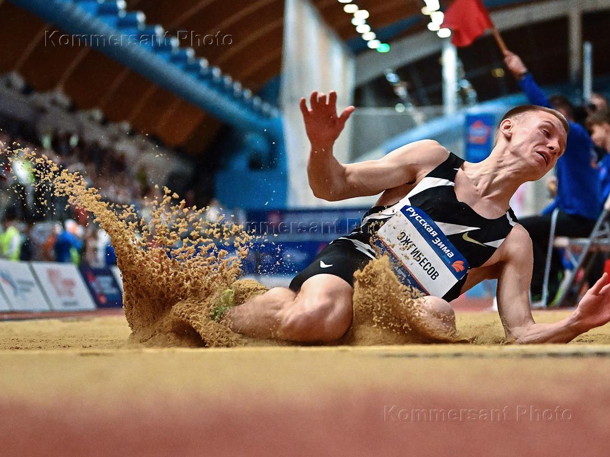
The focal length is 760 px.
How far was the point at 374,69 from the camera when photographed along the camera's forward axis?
72.1 feet

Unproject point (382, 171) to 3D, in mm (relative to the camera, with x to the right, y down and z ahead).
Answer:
(267, -195, 2609)

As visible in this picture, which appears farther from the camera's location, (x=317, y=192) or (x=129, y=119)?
(x=129, y=119)

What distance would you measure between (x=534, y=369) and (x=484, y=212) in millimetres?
1121

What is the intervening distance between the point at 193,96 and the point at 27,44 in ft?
12.5

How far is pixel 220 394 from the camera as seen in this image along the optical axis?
1562mm

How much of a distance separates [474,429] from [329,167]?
120cm

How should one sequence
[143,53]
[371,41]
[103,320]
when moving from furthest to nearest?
[371,41] → [143,53] → [103,320]

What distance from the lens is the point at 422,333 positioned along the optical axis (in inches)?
90.5

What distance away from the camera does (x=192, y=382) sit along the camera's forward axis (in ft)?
5.16

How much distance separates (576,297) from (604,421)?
17.3 ft

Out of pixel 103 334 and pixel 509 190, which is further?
pixel 103 334

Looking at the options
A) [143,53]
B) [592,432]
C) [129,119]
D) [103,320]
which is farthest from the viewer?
[129,119]

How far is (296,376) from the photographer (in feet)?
5.07

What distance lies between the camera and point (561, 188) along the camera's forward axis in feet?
18.8

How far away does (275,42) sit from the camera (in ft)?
62.4

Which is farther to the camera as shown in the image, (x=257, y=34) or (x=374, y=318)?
(x=257, y=34)

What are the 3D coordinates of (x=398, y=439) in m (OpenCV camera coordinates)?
(0.18, 0.41, 1.49)

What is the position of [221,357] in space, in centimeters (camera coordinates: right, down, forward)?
(-17, 27, 158)

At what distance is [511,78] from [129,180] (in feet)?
46.3

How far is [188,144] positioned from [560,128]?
18038 mm

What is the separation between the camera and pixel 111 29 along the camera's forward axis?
12.2m

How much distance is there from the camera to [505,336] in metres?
2.55
